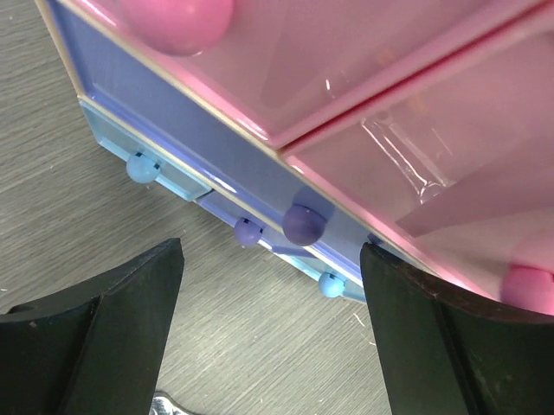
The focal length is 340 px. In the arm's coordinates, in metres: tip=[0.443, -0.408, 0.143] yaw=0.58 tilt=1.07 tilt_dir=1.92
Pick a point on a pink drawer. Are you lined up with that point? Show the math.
Pink drawer: at (281, 65)
Going straight down, the gripper lands at: (213, 251)
Gap right in the picture ≈ -0.029 m (measured parallel to the ground, though from here the point appears right of the landing spot)
Gap up in the picture ≈ 0.037 m
Picture right, in the arm's axes = (cos(yaw), sin(yaw)) = (cos(0.58), sin(0.58)) = (0.836, 0.548)
Picture up, in the arm's axes = (-sin(yaw), cos(yaw)) = (-0.548, 0.836)
Move = gap right × picture right + gap up × picture up = -0.029 × (0.836, 0.548) + 0.037 × (-0.548, 0.836) = (-0.045, 0.015) m
Target = tip + move = (0.443, -0.408) + (-0.045, 0.015) = (0.398, -0.393) m
Distance to move = √((-0.045)² + 0.015²) = 0.047 m
Lined up (within 0.02 m)? 0.047 ≥ 0.02, so no
